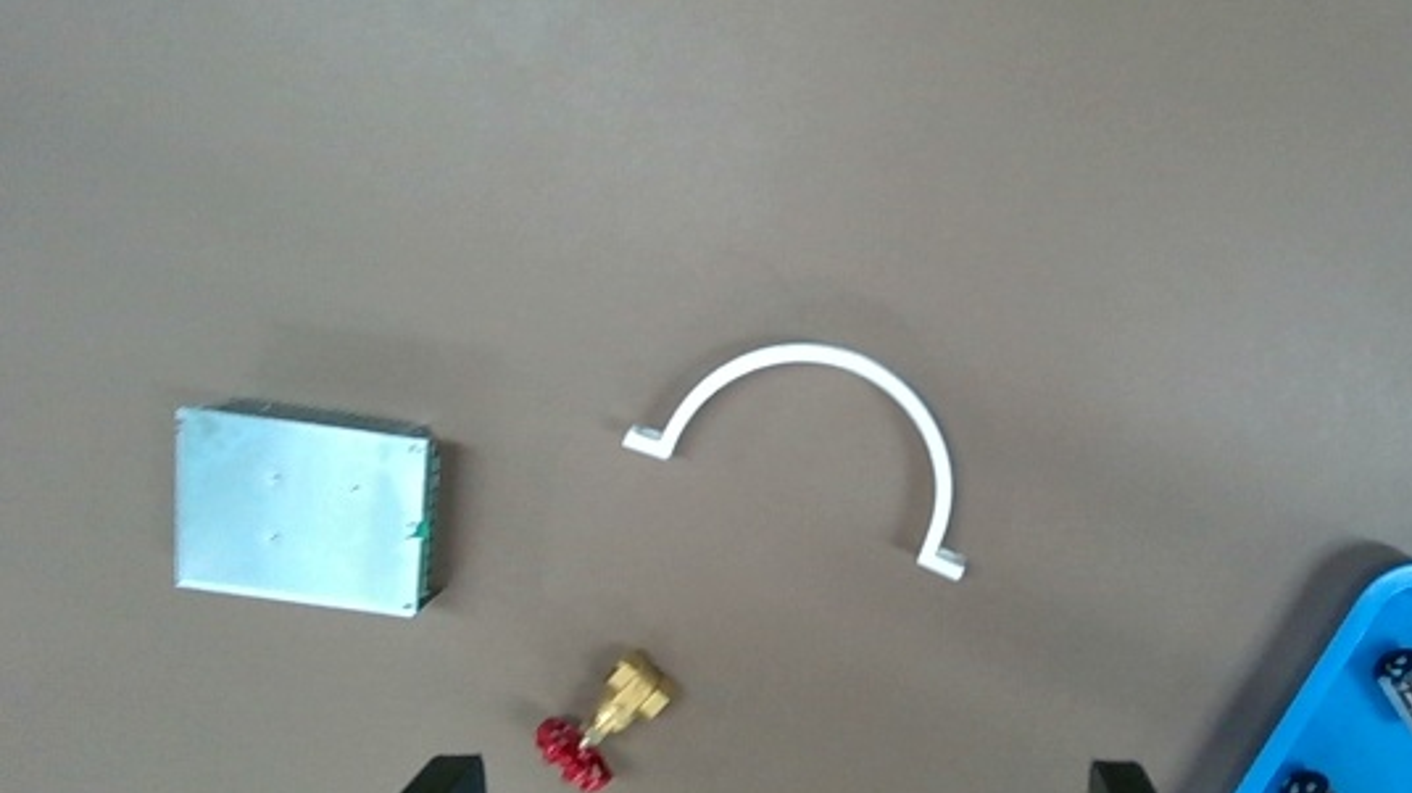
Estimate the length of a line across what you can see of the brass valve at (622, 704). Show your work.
Real span ≈ 6.1 cm
Endpoints: (582, 745), (658, 669)
Span in the image = √((658 − 582)² + (745 − 669)²) = 107 px
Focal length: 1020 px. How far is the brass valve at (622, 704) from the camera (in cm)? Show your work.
Depth = focal length × real span ÷ span in the image = 1020 × 6.1 ÷ 107 = 58.1 cm
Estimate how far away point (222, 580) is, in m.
0.545
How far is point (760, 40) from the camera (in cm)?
53.2
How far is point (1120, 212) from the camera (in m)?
0.551
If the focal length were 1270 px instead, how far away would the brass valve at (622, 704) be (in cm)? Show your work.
Depth = focal length × real span ÷ span in the image = 1270 × 6.1 ÷ 107 = 72.4 cm
